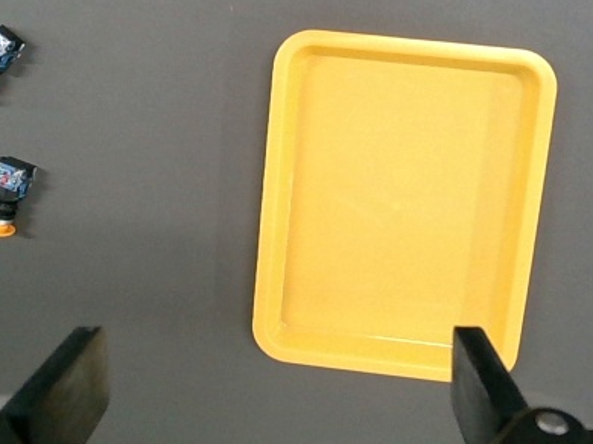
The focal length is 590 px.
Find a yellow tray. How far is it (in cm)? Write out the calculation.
Position in the image: (409, 146)
Endpoints: (386, 373), (418, 42)
Apparent span = sqrt((418 - 386)**2 + (373 - 42)**2) = 333 px
Real span ~ 33.2 cm
Distance = focal length * real span / apparent span = 590 * 33.2 / 333 = 58.8 cm
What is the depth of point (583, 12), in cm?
56.2
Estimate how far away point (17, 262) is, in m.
0.646
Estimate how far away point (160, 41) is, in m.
0.601
